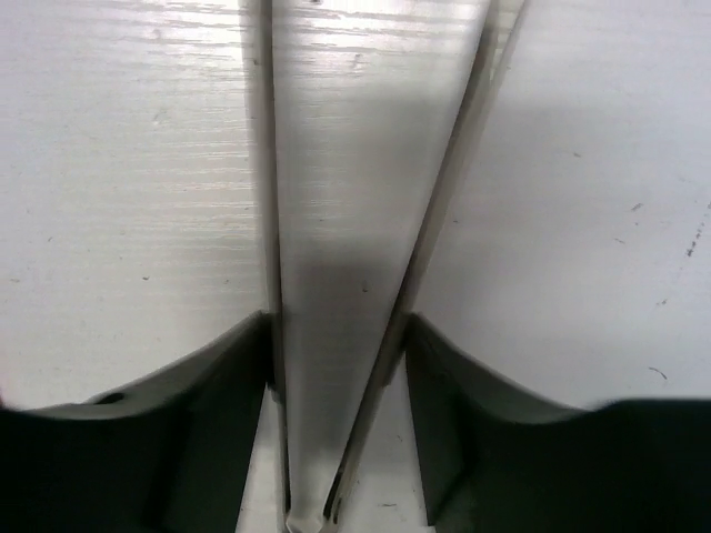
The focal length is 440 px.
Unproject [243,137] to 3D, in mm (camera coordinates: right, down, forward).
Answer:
(-33, -40, 127)

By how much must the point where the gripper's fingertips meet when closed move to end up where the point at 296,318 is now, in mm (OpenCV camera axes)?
(-14, -1, 0)

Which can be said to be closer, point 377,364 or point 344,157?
point 344,157

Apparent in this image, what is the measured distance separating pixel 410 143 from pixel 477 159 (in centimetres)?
2.1

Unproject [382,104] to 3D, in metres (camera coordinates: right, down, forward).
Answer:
(0.008, -0.048, 0.123)

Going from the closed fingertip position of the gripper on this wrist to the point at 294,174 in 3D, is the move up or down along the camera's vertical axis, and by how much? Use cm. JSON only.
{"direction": "up", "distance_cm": 4.6}

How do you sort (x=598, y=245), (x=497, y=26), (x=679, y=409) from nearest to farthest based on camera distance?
1. (x=679, y=409)
2. (x=497, y=26)
3. (x=598, y=245)

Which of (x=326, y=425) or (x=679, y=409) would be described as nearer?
(x=679, y=409)

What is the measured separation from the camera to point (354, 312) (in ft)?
0.49

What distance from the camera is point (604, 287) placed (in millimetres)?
144

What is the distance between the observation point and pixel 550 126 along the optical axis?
0.13 m

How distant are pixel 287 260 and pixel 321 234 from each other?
0.047ft

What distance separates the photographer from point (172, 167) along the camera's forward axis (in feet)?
0.43

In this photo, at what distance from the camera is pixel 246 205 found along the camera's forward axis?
0.13 metres

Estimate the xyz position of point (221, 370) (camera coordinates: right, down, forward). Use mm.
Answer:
(-29, 21, 93)

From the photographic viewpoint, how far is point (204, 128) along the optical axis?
126mm

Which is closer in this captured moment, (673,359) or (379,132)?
(379,132)

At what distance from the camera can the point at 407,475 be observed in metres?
0.18

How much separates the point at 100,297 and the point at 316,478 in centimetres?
10.8

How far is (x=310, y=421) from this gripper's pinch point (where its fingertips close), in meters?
0.04

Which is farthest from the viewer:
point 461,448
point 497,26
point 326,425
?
point 326,425

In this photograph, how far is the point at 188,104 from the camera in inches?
4.87

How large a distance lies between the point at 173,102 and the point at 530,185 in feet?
0.35

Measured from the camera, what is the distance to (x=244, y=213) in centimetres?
13.5

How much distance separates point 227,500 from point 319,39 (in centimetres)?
11.7

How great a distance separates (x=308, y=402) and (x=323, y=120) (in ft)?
0.33

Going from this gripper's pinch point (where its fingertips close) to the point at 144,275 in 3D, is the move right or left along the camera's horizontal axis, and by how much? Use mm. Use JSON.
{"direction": "left", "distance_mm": 63}
